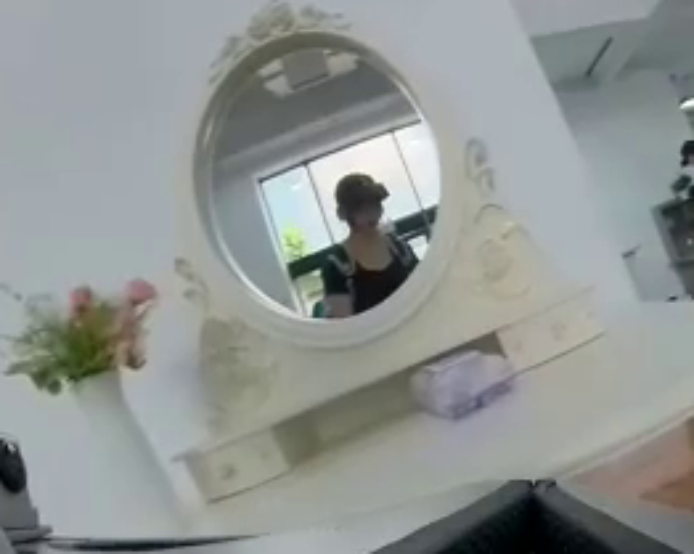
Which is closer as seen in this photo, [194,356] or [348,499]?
[348,499]

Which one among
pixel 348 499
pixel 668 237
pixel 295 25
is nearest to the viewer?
pixel 348 499

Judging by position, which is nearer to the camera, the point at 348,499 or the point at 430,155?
the point at 348,499

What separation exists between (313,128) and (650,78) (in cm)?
418.6

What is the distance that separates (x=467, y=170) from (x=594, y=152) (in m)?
3.34

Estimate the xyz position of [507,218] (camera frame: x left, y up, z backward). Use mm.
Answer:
(-273, 106, -663)

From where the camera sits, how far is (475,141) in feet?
2.25

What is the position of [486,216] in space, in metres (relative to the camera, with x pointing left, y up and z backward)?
(-0.236, 0.110, -0.674)

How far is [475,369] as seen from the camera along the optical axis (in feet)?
1.61

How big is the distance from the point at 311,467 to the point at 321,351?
0.667 feet

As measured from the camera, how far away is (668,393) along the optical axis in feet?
0.81

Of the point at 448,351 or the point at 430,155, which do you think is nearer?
the point at 448,351

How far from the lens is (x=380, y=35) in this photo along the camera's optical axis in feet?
2.47

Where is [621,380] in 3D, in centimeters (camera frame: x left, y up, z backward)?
(-26.3, -10.9, -32.5)

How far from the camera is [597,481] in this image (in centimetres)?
30.9

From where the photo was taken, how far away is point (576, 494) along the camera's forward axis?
85mm

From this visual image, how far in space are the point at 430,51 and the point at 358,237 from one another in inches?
15.48

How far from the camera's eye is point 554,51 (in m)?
2.54

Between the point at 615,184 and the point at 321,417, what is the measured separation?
3595 millimetres

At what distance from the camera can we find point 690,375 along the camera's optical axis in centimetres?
24.7

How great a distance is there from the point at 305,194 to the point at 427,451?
53.0 centimetres

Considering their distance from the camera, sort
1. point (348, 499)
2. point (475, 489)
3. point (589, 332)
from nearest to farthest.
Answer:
point (475, 489) → point (348, 499) → point (589, 332)

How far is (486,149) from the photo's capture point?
0.69 m
